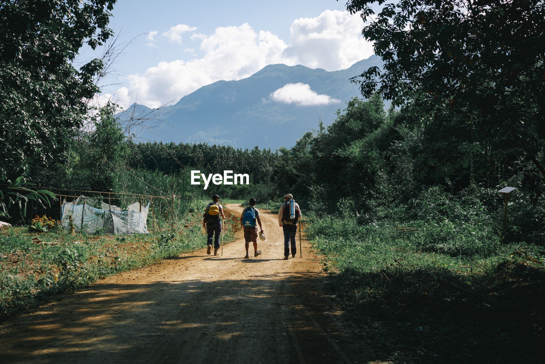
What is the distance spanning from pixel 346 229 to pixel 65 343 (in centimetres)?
1398

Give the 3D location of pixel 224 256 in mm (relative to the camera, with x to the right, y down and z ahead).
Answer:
(-1607, 2484, 12438)

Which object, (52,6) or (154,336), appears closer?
(154,336)

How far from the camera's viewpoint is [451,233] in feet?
42.4

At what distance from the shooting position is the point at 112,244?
13.4 meters

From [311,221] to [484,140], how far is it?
18.0 meters

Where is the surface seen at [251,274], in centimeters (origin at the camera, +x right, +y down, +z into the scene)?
(-52, 232, 932)

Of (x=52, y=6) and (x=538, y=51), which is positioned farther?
(x=52, y=6)

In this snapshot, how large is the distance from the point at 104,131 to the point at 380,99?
876 inches

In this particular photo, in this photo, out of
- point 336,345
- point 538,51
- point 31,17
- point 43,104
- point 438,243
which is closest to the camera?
point 336,345

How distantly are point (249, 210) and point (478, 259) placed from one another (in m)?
6.72

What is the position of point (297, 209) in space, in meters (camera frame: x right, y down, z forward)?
(0.80, 0.89, 12.06)

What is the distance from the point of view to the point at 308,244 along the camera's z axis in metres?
16.2

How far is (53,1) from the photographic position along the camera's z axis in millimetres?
8906

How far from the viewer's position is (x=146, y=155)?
7162 cm

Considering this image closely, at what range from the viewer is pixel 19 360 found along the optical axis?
401cm

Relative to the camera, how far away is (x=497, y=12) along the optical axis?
665 centimetres

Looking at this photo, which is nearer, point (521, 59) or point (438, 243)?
point (521, 59)

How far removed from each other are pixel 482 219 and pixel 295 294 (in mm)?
10684

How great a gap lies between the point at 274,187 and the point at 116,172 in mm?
29146

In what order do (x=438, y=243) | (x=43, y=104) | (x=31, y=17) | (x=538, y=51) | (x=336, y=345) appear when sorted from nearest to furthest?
(x=336, y=345) < (x=538, y=51) < (x=31, y=17) < (x=43, y=104) < (x=438, y=243)

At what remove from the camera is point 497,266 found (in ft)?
28.4

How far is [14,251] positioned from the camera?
407 inches
